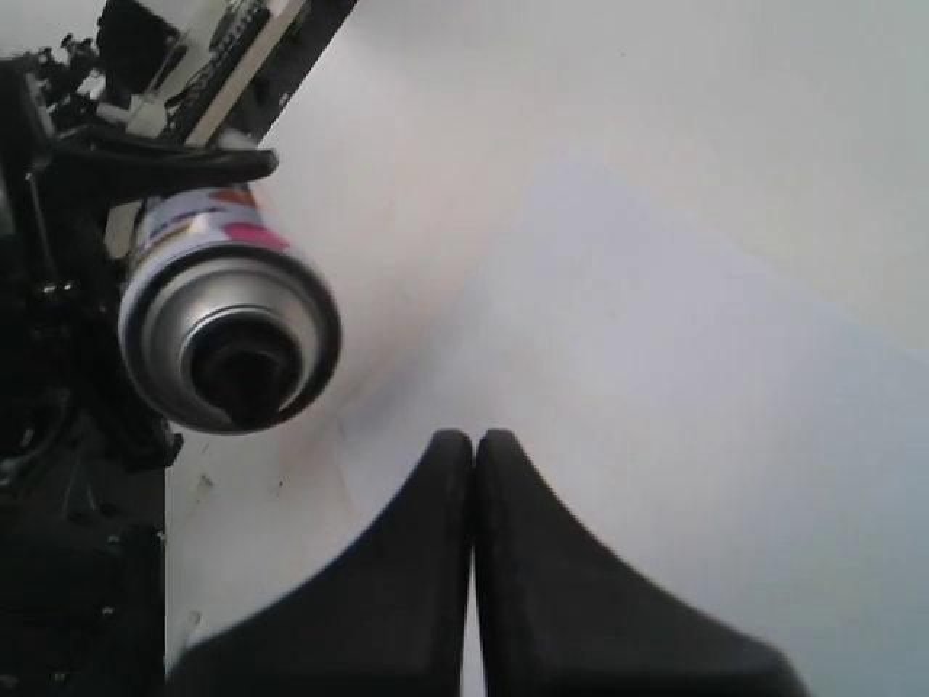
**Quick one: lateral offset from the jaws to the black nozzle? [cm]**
6.0 centimetres to the left

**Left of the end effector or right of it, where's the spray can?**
Left

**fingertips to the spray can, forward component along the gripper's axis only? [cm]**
8.2 centimetres

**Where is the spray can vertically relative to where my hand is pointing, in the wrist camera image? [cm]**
0.3 centimetres up

